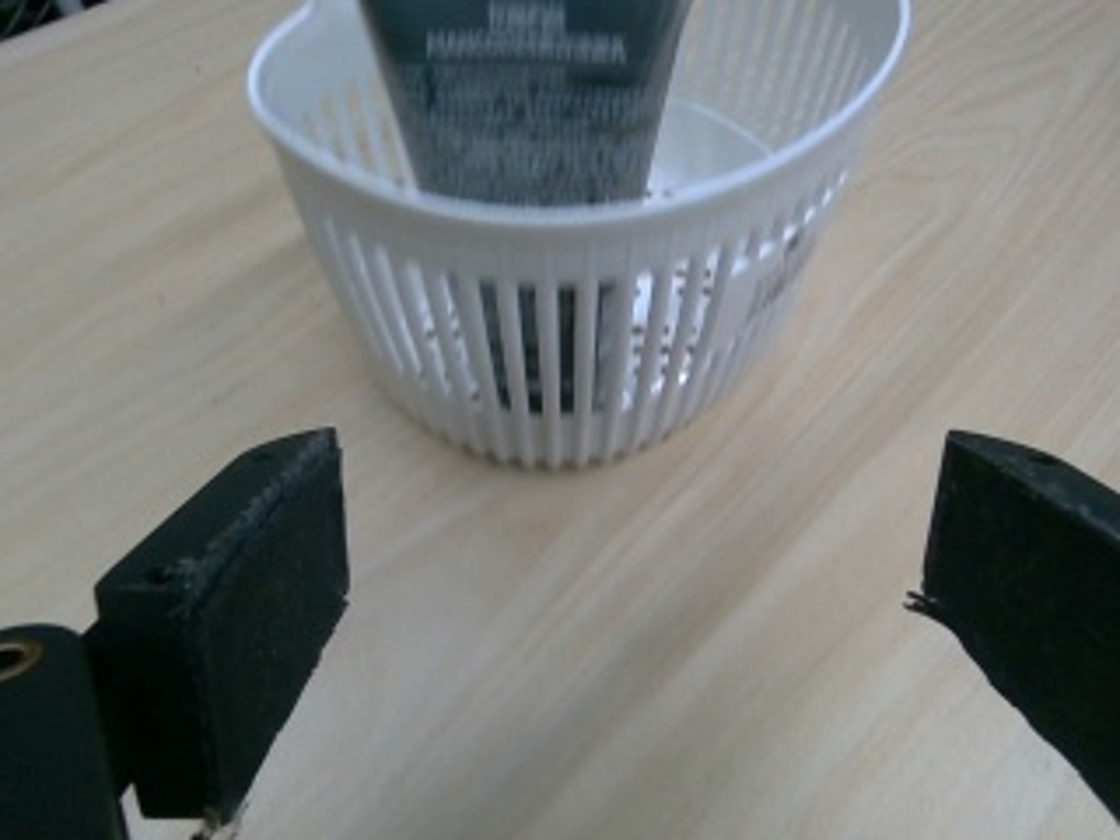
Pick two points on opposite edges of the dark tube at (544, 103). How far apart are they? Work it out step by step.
Real size ≈ 5.3 cm
Opposite edges: (393, 103), (663, 103)
Apparent size = 663 − 393 = 270 px
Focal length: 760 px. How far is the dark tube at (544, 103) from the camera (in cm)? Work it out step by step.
Distance = focal length × real size ÷ apparent size = 760 × 5.3 ÷ 270 = 14.9 cm
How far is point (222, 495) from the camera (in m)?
0.078
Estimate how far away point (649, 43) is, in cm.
13.5
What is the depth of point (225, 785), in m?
0.068
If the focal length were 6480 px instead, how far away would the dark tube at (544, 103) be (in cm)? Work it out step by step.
Distance = focal length × real size ÷ apparent size = 6480 × 5.3 ÷ 270 = 127.2 cm
